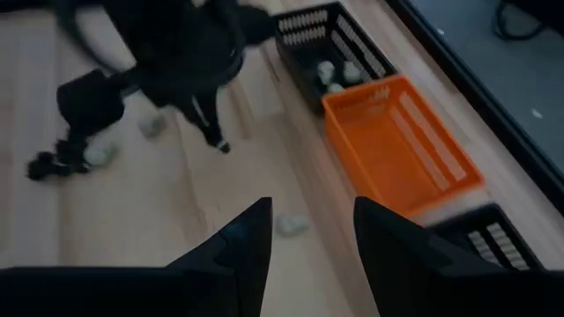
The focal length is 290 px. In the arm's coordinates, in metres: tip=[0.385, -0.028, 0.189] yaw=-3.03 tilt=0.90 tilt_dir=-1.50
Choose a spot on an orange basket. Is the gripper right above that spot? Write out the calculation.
Orange basket: pixel (410, 167)
Spot straight below the gripper: (285, 282)
Offset right in the picture ≈ 0.151 m
Offset up in the picture ≈ 0.129 m
Picture right, in the arm's axes = (cos(yaw), sin(yaw)) = (cos(-3.03), sin(-3.03)) = (-0.994, -0.111)
Picture up, in the arm's axes = (-sin(yaw), cos(yaw)) = (0.111, -0.994)
Move = offset right × picture right + offset up × picture up = 0.151 × (-0.994, -0.111) + 0.129 × (0.111, -0.994) = (-0.136, -0.145) m
Target = tip + move = (0.385, -0.028) + (-0.136, -0.145) = (0.249, -0.173) m
Length of the move = √((-0.136)² + (-0.145)²) = 0.199 m
Lined up (within 0.02 m)? 0.199 ≥ 0.02, so no
